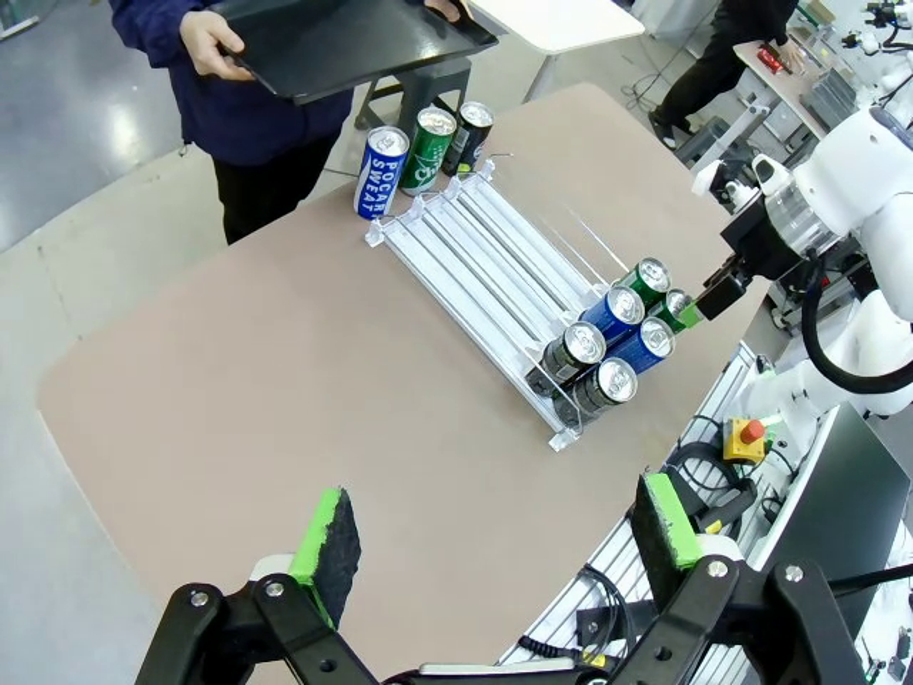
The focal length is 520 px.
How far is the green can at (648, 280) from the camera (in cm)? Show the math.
True size ≈ 5.2 cm
Edge pixels: (634, 266), (664, 296)
Size in pixels = √((664 - 634)² + (296 - 266)²) = 42 px
Distance from the camera = focal length · true size / size in pixels = 520 · 5.2 / 42 = 64.4 cm
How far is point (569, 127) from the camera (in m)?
0.917
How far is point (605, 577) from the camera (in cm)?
71.2
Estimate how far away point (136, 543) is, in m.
0.450
